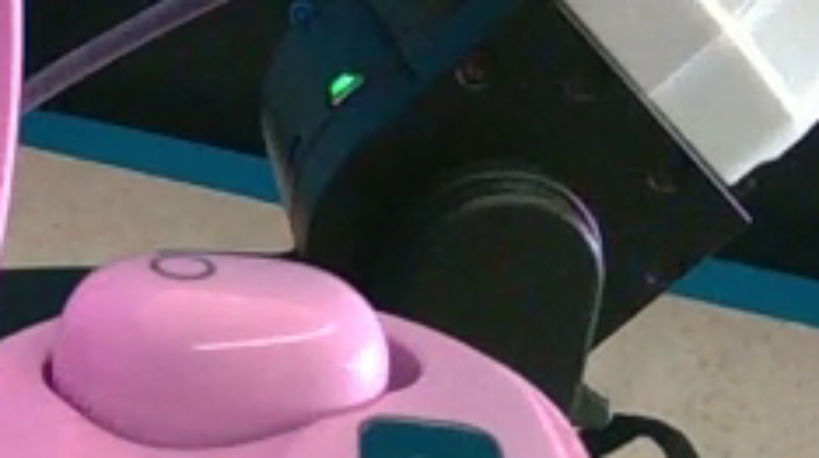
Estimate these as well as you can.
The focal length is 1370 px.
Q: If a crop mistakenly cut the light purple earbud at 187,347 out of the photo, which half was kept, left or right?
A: Right.
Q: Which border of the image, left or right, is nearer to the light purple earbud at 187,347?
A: Left.
